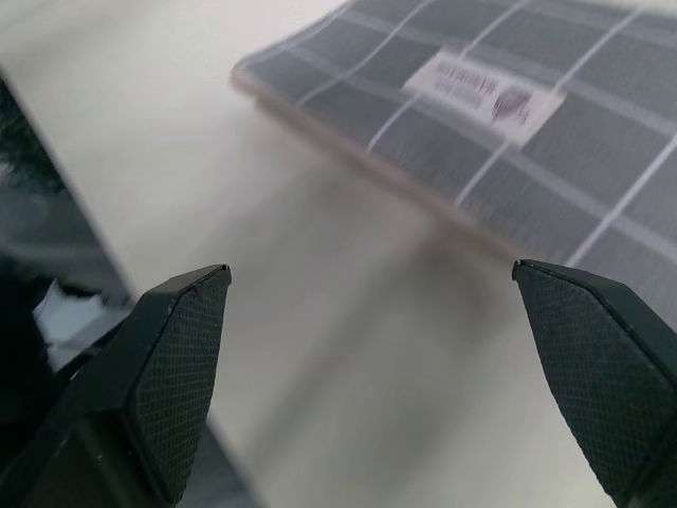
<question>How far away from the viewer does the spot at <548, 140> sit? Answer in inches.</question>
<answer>5.7 inches.</answer>
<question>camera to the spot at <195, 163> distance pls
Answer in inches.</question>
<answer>8.3 inches.</answer>
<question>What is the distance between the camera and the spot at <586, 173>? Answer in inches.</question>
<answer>5.3 inches.</answer>
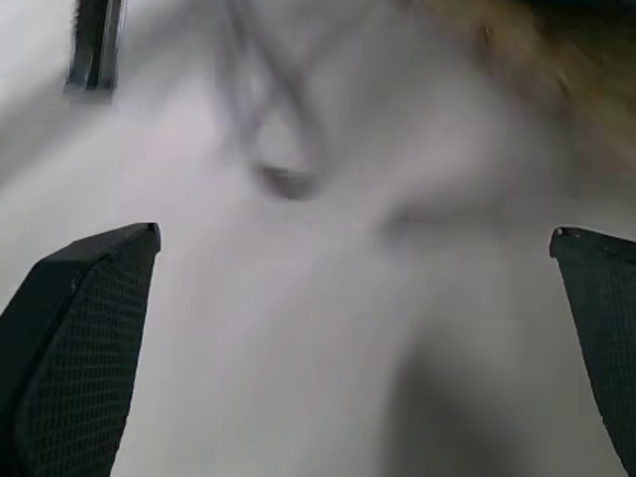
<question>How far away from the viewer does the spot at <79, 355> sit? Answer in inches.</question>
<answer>2.7 inches.</answer>
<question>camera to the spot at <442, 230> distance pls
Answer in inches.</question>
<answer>5.9 inches.</answer>
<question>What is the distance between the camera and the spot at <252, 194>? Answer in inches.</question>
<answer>7.3 inches.</answer>
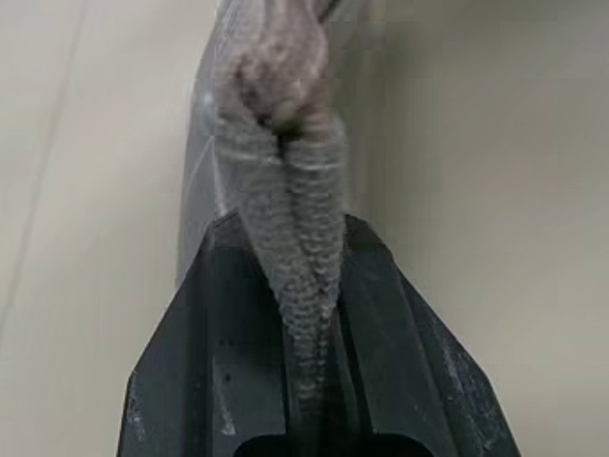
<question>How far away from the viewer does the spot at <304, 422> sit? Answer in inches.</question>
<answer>2.7 inches.</answer>
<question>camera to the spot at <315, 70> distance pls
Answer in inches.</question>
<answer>2.6 inches.</answer>
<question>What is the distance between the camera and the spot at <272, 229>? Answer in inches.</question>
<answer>2.7 inches.</answer>
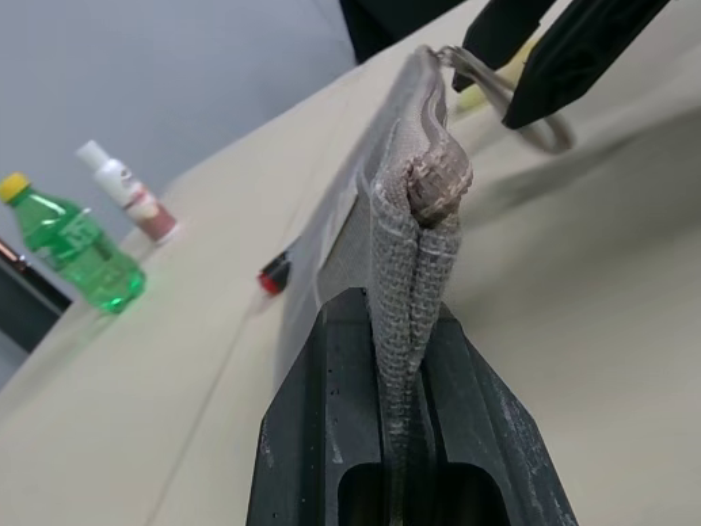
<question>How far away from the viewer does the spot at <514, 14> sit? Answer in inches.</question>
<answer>10.2 inches.</answer>
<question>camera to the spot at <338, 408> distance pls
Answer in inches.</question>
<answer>2.5 inches.</answer>
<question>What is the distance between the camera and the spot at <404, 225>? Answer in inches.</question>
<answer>2.7 inches.</answer>
